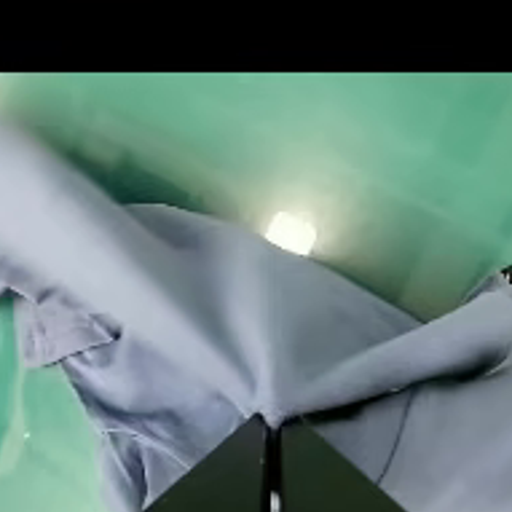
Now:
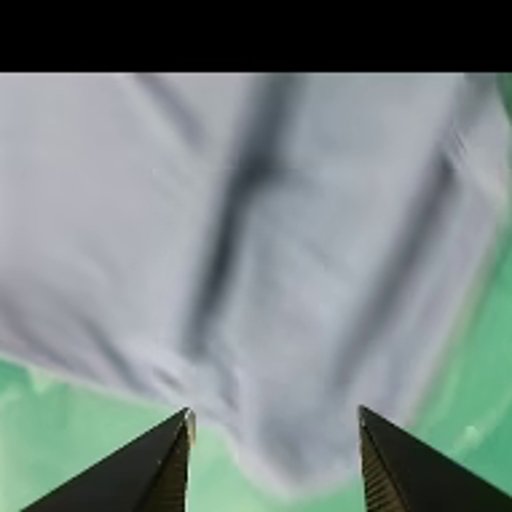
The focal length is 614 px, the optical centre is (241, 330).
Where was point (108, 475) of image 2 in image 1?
on the gripper
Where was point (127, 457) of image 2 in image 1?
on the gripper
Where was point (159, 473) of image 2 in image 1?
on the gripper
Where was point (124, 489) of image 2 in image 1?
on the gripper
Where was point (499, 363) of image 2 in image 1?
out of view
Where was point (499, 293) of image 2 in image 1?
out of view
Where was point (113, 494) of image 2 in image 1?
on the gripper
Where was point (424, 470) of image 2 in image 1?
on the gripper
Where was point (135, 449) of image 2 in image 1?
on the gripper
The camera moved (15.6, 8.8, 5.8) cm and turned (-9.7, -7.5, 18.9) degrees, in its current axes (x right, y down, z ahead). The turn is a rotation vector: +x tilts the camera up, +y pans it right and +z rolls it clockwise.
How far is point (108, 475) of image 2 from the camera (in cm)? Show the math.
Match in image 1: it moves with the camera, so can't triangulate
Depth ≈ 12.4 cm
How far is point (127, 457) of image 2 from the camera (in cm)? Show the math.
Match in image 1: it moves with the camera, so can't triangulate
Depth ≈ 13.4 cm
